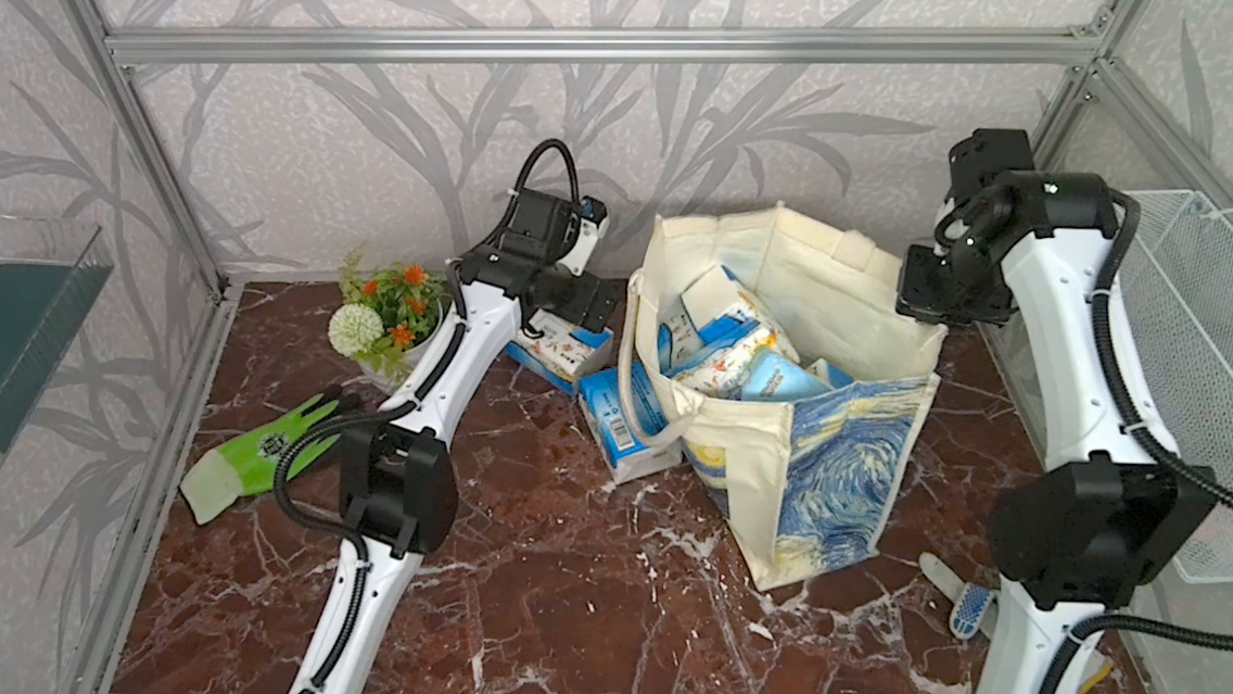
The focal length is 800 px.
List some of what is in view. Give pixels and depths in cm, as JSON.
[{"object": "blue dotted white glove", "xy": [955, 590], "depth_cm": 90.5}]
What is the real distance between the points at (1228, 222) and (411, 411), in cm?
79.6
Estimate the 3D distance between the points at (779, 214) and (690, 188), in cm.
27.7
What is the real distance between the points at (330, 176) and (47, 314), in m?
0.501
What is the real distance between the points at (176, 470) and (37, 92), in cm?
47.4
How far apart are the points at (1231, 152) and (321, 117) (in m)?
1.034
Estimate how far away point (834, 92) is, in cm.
104.4
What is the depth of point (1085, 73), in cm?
97.3
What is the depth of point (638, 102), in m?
1.051
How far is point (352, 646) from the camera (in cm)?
68.3
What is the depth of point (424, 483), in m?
0.677
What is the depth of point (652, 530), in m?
0.968
